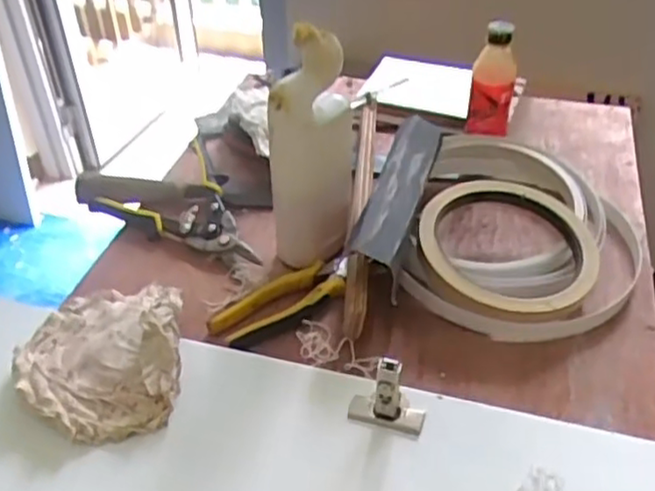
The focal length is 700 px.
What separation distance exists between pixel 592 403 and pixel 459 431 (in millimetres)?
139

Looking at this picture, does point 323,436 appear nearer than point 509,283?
Yes

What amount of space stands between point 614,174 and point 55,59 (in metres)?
1.86

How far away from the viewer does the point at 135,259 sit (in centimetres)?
78.1

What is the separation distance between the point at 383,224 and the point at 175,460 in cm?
28.9

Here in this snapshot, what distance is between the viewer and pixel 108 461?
584mm

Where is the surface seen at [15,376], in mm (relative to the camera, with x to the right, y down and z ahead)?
(-271, 114, 606)

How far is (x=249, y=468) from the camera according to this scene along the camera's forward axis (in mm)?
576

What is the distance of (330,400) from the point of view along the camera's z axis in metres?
0.62

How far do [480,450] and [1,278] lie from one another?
5.434 ft

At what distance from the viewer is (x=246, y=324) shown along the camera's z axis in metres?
0.70

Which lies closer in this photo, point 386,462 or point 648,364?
point 386,462

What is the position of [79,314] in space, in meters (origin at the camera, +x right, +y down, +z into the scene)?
(-0.246, 0.068, 0.693)

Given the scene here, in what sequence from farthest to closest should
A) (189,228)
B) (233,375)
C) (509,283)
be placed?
(189,228) > (509,283) > (233,375)

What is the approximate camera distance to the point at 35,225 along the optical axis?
6.858ft

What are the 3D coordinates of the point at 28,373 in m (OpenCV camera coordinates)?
(-0.261, 0.111, 0.608)

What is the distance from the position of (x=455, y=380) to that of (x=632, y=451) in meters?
0.16

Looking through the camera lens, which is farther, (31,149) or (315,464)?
(31,149)

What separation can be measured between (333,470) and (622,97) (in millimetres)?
1088

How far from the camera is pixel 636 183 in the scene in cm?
87.1

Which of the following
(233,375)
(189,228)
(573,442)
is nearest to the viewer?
(573,442)

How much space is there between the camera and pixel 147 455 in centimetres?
58.1

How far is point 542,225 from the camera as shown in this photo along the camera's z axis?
0.81 metres
